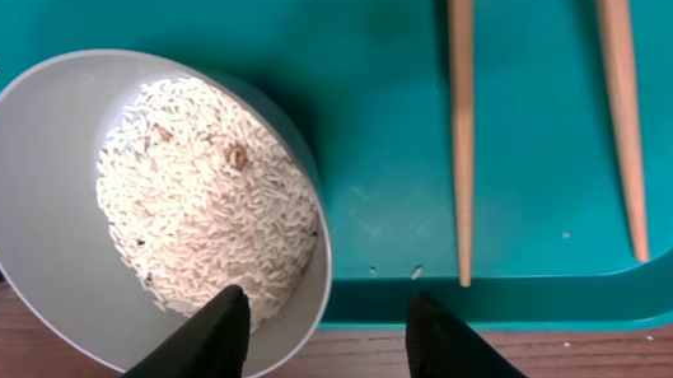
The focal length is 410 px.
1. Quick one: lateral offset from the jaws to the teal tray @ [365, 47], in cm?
right: 1.3 cm
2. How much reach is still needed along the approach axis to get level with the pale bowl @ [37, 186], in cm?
5.8 cm
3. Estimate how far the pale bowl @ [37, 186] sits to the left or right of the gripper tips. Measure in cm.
left: 10.5 cm
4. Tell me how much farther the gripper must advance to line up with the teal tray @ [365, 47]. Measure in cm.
7.5 cm
